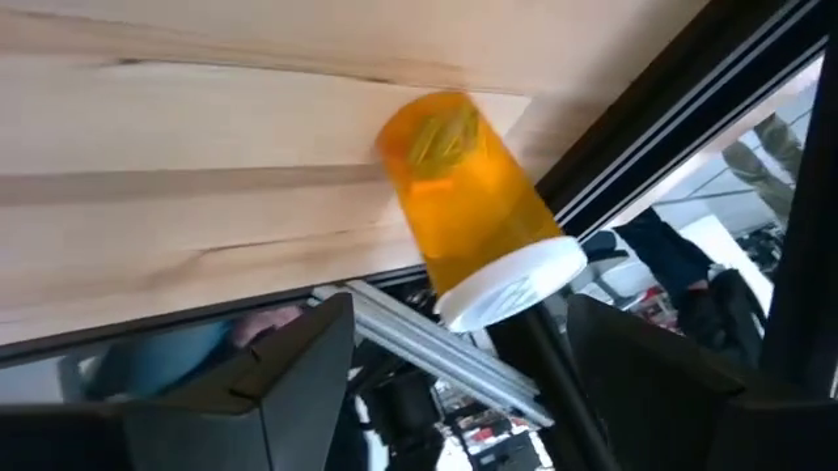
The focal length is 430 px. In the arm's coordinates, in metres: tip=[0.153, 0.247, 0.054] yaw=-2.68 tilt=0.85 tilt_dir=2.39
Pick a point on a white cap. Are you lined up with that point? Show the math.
White cap: pixel (533, 270)
Going straight down, the gripper lands at: (462, 295)
Gap right in the picture ≈ 0.019 m
Gap up in the picture ≈ 0.004 m
Picture right, in the arm's axes = (cos(yaw), sin(yaw)) = (cos(-2.68), sin(-2.68)) = (-0.895, -0.445)
Picture up, in the arm's axes = (-sin(yaw), cos(yaw)) = (0.445, -0.895)
Move = gap right × picture right + gap up × picture up = 0.019 × (-0.895, -0.445) + 0.004 × (0.445, -0.895) = (-0.015, -0.012) m
Goal = tip + move = (0.153, 0.247) + (-0.015, -0.012) = (0.138, 0.235) m
Length of the move = √((-0.015)² + (-0.012)²) = 0.019 m
Lined up (within 0.02 m)? 0.019 < 0.02, so yes
